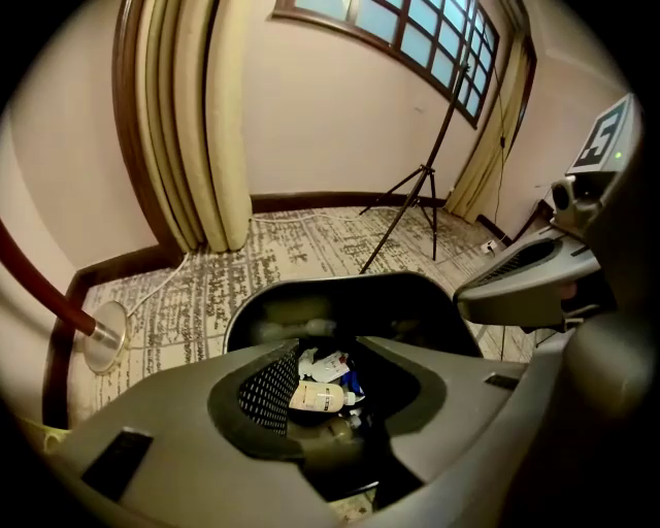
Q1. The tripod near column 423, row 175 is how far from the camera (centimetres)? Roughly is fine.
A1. Somewhere near 49 centimetres.

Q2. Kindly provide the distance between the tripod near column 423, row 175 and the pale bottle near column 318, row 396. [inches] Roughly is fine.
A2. Best guess: 29 inches.

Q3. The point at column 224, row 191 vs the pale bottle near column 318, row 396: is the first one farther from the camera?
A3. Yes

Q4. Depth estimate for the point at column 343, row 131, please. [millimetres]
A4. About 640 millimetres from the camera.

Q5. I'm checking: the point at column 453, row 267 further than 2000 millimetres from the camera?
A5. No

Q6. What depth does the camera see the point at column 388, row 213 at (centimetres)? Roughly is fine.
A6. 103 centimetres.

